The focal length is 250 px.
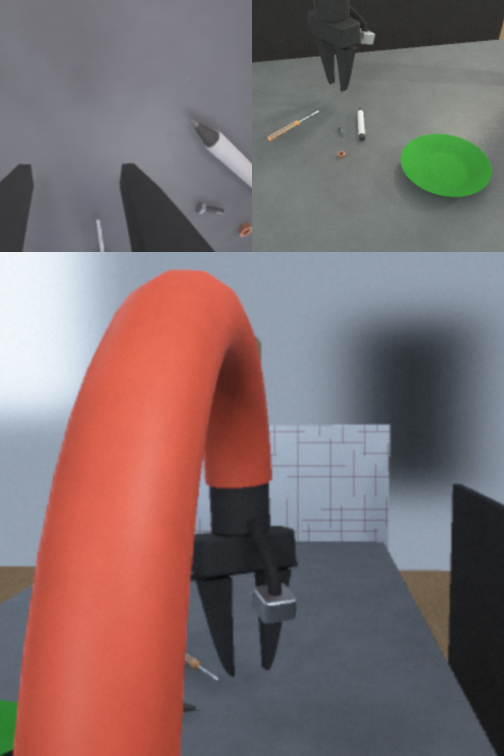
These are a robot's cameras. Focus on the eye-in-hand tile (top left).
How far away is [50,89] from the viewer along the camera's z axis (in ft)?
0.388

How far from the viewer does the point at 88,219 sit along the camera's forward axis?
0.169m

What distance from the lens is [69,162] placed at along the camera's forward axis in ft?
0.464

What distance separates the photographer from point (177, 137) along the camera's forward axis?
145mm

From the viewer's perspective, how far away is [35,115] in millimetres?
124

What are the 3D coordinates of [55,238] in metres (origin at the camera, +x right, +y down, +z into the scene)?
(-0.050, 0.091, 0.177)

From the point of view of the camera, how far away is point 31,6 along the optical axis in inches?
3.83

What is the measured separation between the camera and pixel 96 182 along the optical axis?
152 mm

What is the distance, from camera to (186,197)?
17.2 cm

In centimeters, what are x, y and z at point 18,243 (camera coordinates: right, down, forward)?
(-3.3, 4.0, 7.1)

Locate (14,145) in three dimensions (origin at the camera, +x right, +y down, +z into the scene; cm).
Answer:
(-6.3, 1.3, 13.1)

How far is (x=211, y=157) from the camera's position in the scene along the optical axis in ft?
0.517
